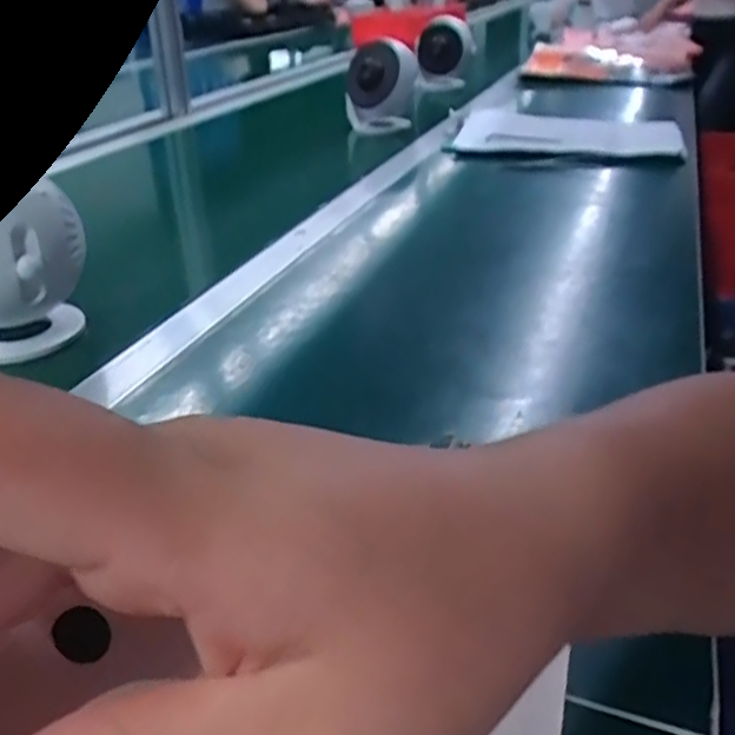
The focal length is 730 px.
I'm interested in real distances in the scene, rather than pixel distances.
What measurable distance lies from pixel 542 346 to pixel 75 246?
0.34 meters

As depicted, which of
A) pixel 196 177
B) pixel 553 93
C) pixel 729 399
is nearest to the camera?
pixel 729 399

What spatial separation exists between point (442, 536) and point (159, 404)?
37.3cm

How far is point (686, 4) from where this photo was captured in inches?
69.45

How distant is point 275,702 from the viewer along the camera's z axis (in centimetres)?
9.8

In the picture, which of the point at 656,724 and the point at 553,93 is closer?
the point at 656,724

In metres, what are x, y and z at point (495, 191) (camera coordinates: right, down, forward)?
(0.173, -0.238, 0.984)

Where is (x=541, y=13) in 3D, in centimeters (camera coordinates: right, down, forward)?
(51.0, -104.0, 213.8)

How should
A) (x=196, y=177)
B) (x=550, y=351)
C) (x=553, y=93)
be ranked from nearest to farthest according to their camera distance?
(x=550, y=351) < (x=196, y=177) < (x=553, y=93)

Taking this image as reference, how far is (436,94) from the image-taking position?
145.2cm

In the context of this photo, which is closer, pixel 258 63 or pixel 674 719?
pixel 674 719

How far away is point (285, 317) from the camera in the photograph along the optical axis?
0.56 metres

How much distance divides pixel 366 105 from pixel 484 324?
680 mm

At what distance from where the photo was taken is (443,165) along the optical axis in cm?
100.3

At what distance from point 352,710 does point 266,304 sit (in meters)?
0.49

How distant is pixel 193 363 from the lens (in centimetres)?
49.3

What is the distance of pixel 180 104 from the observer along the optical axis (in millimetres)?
1197

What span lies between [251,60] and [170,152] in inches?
65.19

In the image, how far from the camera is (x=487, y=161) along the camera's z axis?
983mm

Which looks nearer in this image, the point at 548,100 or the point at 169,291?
the point at 169,291

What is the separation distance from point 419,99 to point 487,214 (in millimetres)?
549

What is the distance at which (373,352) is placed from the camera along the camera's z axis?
52.3 centimetres

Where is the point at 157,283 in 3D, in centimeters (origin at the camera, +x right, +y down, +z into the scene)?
(-37.3, -14.9, 129.0)
